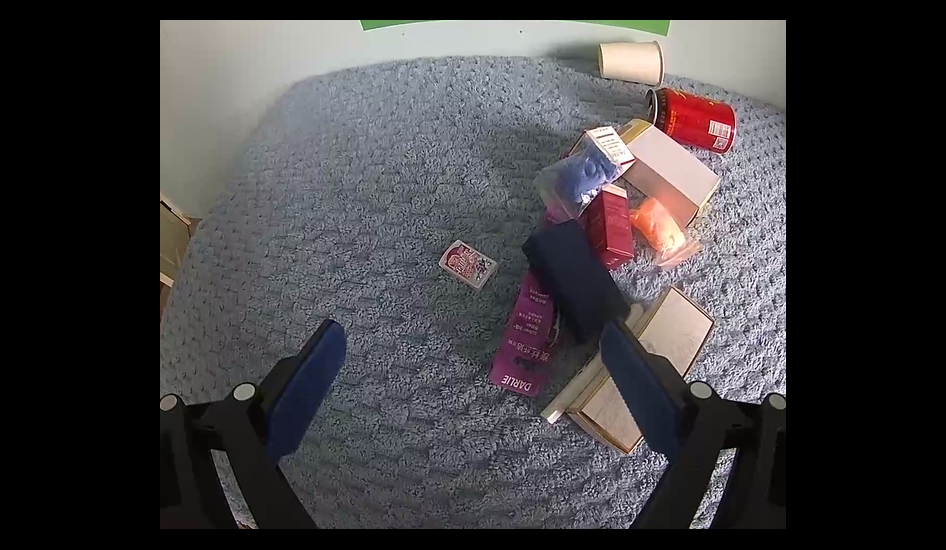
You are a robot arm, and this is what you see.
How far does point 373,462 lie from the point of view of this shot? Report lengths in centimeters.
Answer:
about 21.5 centimetres
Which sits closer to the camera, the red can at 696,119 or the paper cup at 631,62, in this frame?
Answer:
the red can
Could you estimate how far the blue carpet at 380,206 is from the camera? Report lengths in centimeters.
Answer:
about 31.9 centimetres
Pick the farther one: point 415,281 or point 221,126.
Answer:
point 221,126
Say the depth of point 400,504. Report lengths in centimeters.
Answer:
about 19.8 centimetres
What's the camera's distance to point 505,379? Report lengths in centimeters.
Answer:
about 22.2 centimetres
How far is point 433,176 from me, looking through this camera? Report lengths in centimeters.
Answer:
about 32.6 centimetres
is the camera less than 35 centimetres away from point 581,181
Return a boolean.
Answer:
true
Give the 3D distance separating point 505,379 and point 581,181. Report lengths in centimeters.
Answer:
about 16.4 centimetres
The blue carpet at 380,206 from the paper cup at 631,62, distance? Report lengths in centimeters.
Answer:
about 40.9 centimetres
